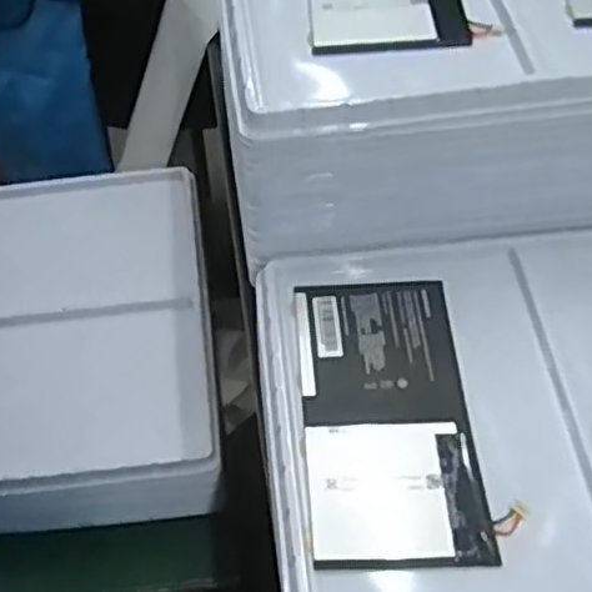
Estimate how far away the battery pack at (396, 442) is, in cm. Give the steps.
Edge pixels: (410, 281), (410, 567)
True size ≈ 16.0 cm
Size in pixels = 567 - 281 = 286 px
Focal length ≈ 790 px
Depth = focal length · true size / size in pixels = 790 · 16.0 / 286 = 44.2 cm
